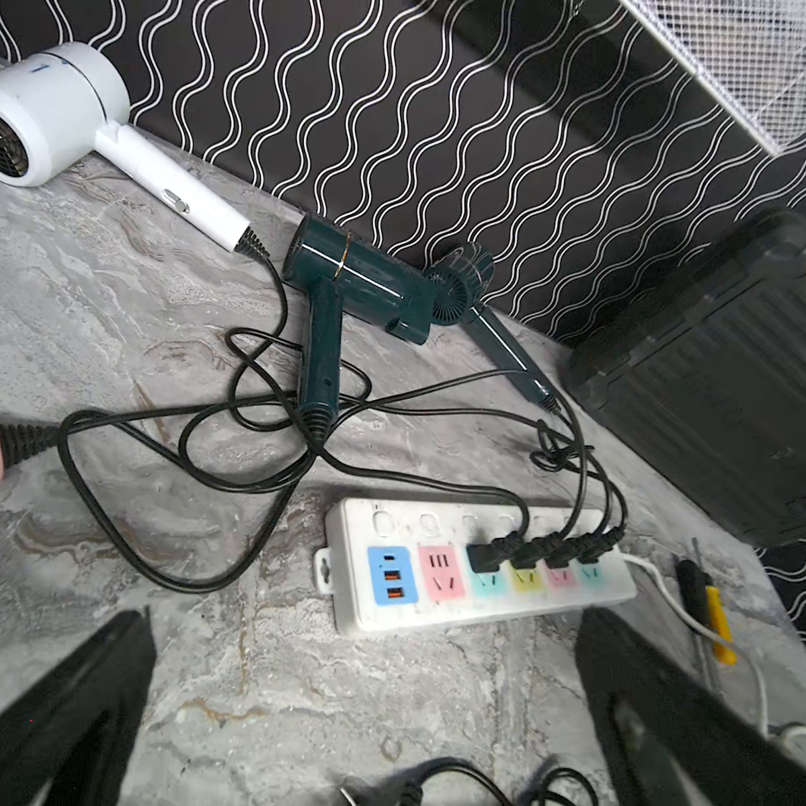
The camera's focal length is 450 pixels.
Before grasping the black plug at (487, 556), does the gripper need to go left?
no
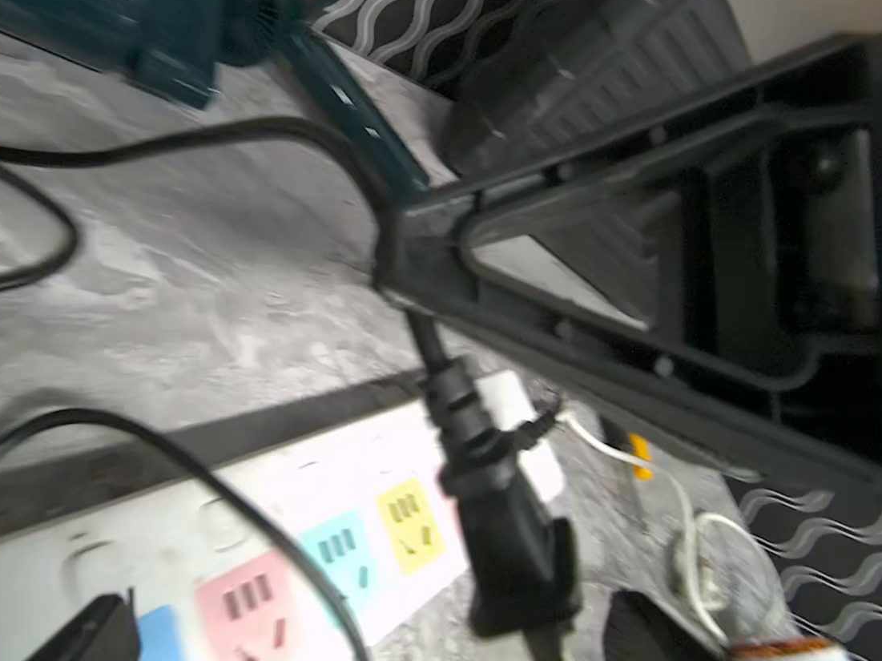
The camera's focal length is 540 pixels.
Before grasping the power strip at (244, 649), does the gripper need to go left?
yes
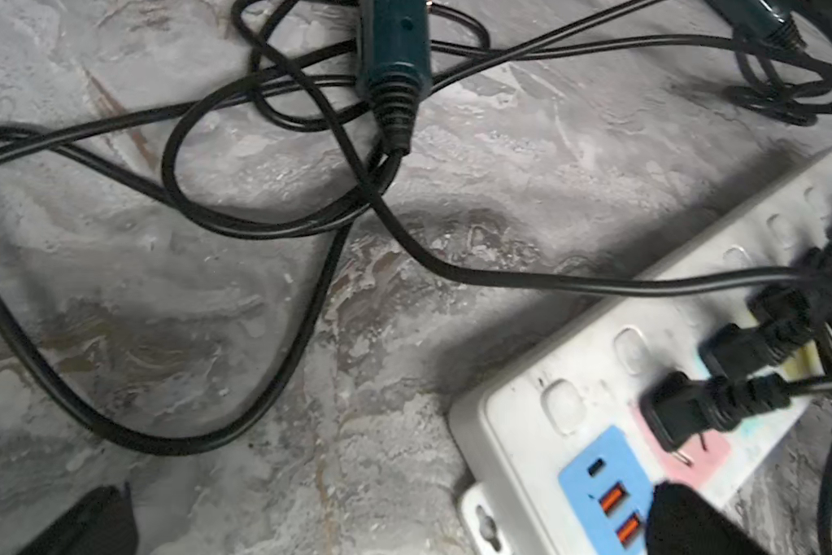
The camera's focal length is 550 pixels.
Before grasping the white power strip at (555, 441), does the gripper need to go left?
no
